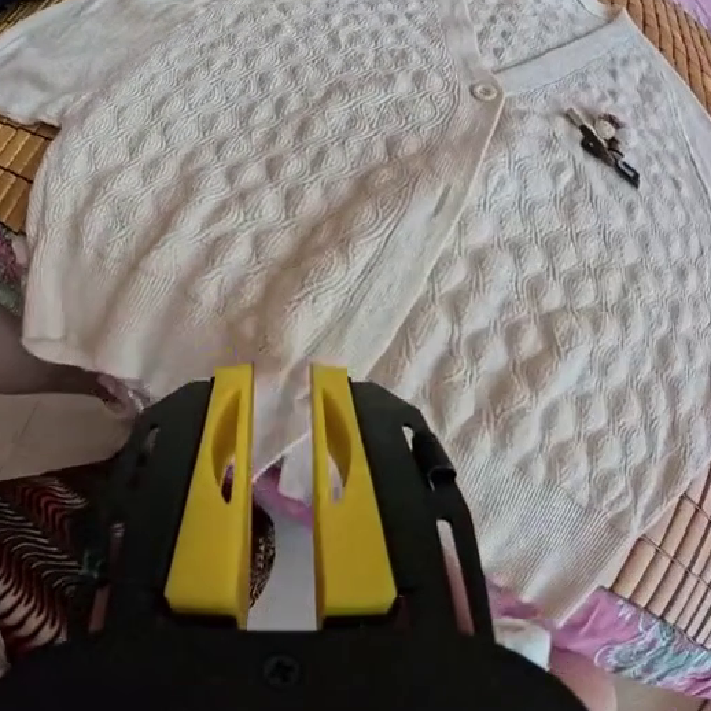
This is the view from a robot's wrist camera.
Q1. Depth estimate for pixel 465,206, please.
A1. Approx. 21.2 cm

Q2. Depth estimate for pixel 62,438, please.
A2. Approx. 67.2 cm

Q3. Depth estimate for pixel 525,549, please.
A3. Approx. 18.7 cm

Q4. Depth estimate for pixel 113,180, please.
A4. Approx. 19.6 cm

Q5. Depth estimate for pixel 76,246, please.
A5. Approx. 19.1 cm

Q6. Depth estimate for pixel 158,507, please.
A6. Approx. 6.6 cm

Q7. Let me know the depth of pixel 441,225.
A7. Approx. 20.7 cm

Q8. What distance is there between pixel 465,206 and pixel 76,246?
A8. Approx. 23.4 cm

